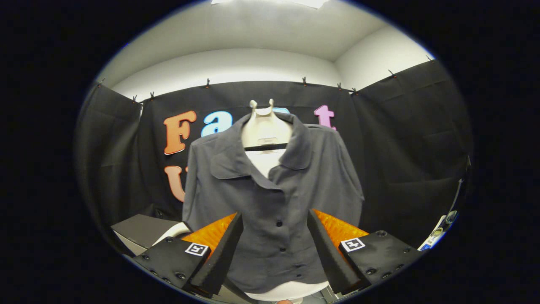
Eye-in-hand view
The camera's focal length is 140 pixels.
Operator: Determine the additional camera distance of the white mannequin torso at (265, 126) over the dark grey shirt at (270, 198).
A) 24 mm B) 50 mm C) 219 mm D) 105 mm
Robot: B
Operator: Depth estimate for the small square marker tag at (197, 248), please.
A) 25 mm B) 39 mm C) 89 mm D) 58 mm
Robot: D
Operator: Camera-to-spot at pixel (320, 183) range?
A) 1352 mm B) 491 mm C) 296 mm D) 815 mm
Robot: C
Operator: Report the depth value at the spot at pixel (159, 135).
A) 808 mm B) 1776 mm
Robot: A
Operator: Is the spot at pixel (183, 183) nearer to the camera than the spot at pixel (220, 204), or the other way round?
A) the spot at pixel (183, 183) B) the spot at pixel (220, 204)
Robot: B
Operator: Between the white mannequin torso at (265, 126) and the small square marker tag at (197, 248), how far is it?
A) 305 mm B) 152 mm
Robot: A
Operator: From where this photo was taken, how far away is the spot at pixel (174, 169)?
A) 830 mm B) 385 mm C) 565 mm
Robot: A
